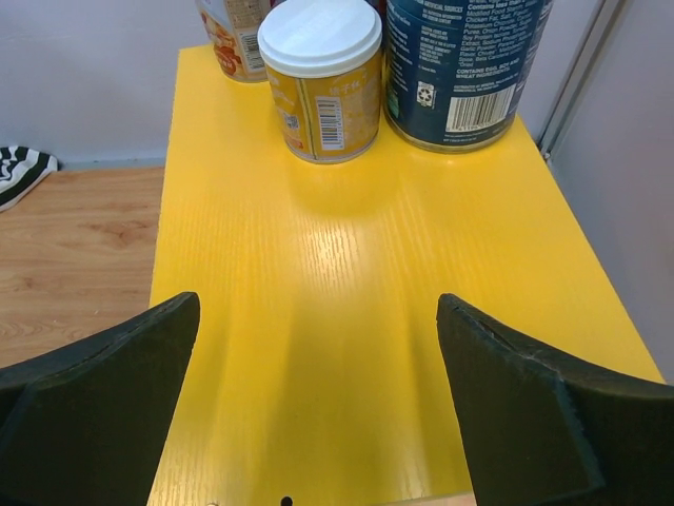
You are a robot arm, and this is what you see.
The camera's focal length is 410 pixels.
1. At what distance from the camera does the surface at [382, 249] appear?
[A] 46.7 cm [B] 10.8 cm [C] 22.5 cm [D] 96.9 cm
C
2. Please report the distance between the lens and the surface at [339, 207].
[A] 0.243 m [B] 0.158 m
A
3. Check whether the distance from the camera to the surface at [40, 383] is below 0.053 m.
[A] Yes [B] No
B
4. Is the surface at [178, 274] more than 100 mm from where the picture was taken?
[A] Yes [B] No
A
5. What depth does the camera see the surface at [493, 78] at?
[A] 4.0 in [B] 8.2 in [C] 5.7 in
B
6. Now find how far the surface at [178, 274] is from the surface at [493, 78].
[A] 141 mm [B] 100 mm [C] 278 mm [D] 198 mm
D
